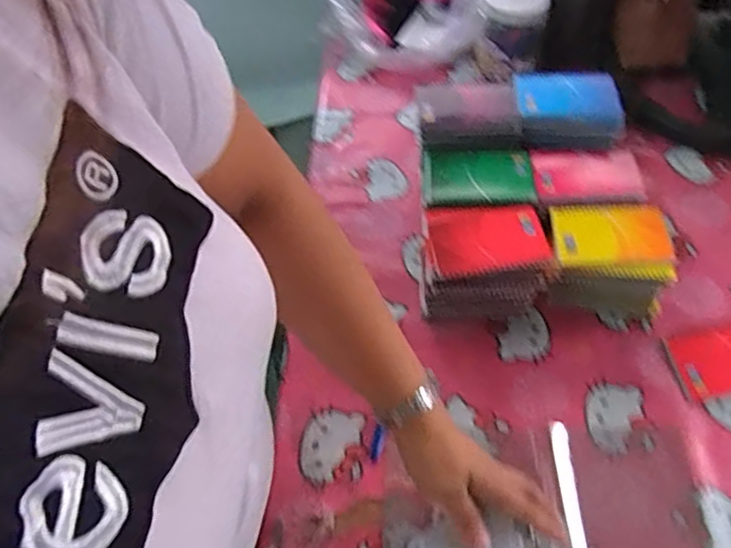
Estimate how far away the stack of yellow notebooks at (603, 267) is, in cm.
71.3
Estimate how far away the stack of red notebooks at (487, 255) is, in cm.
70.9
